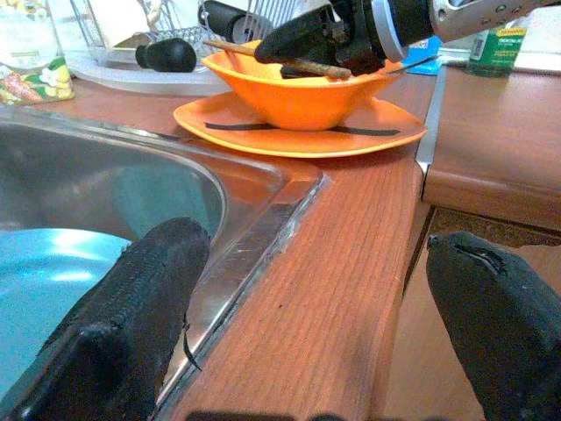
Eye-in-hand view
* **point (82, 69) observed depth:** 19 inches.
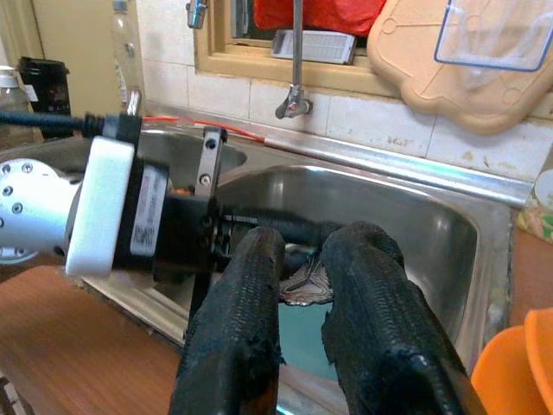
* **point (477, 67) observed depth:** 18 inches.
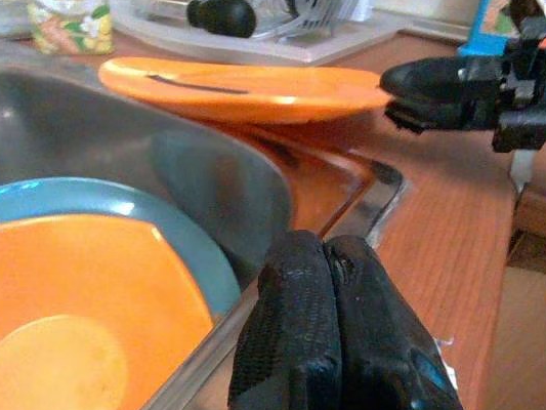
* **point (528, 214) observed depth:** 12 inches.
